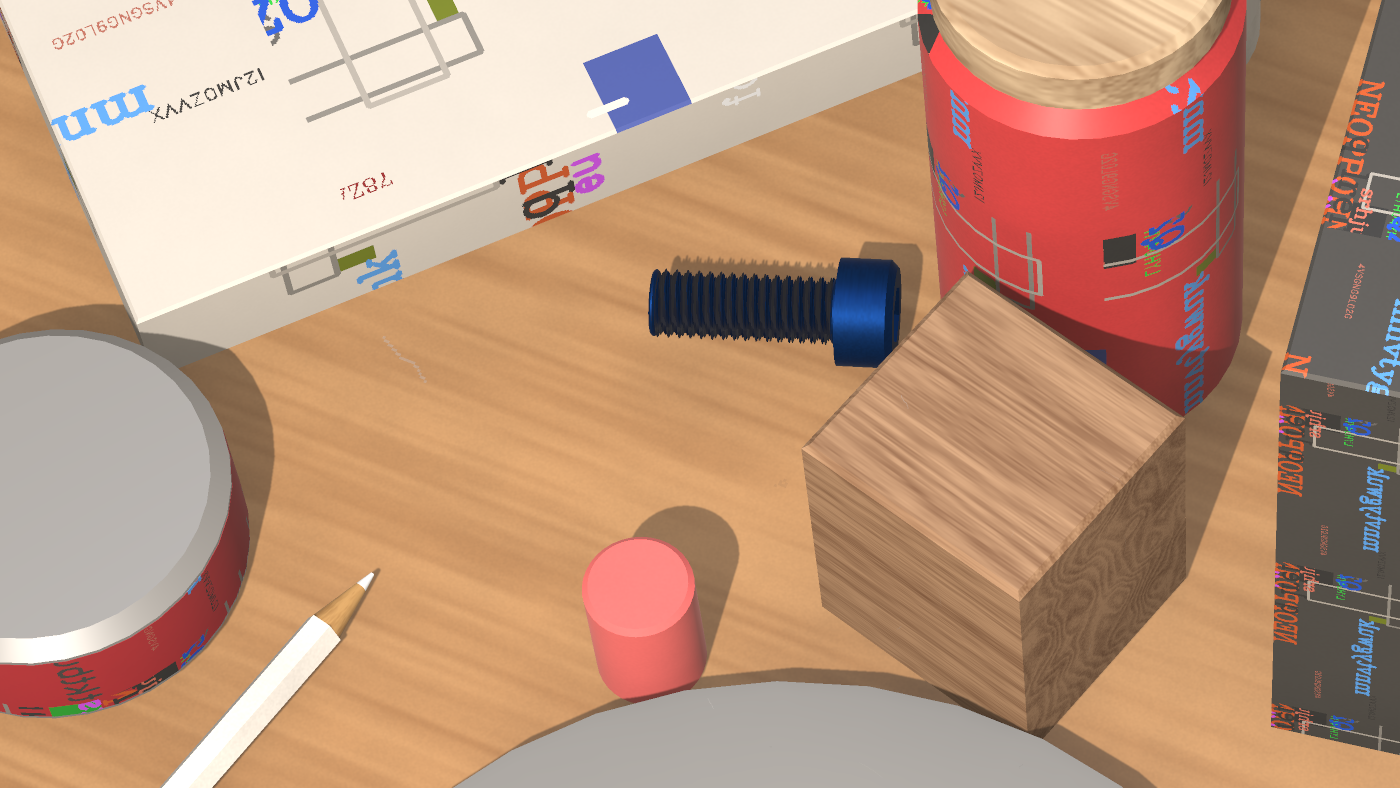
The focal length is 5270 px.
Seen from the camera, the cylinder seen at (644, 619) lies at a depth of 114.1cm.
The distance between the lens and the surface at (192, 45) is 123.8cm.
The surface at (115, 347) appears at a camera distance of 118.7cm.
